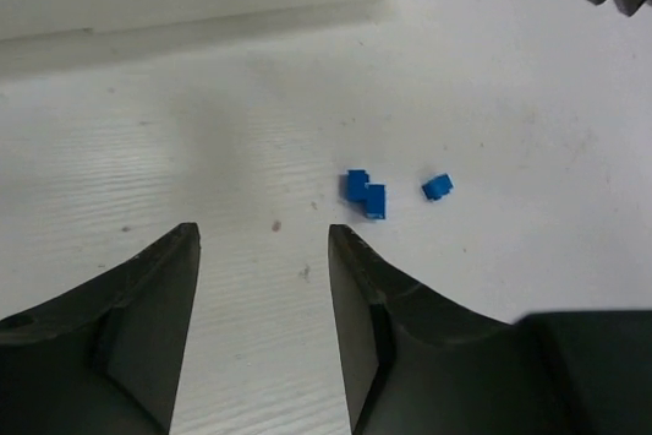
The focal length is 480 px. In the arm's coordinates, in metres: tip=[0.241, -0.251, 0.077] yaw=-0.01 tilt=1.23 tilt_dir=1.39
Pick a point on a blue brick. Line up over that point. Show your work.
Blue brick: pixel (439, 186)
Going straight down, the gripper lands at: (206, 264)
Offset right in the image ≈ 0.134 m
Offset up in the image ≈ 0.050 m
Image right, in the arm's axes = (cos(yaw), sin(yaw)) = (cos(-0.01), sin(-0.01)) = (1.000, -0.010)
Image up, in the arm's axes = (-sin(yaw), cos(yaw)) = (0.010, 1.000)
Move = offset right × image right + offset up × image up = 0.134 × (1.000, -0.010) + 0.050 × (0.010, 1.000) = (0.135, 0.049) m
Goal = tip + move = (0.241, -0.251) + (0.135, 0.049) = (0.376, -0.202) m
Distance to move = √(0.135² + 0.049²) = 0.144 m
Lined up already (within 0.02 m)? 0.144 ≥ 0.02, so no
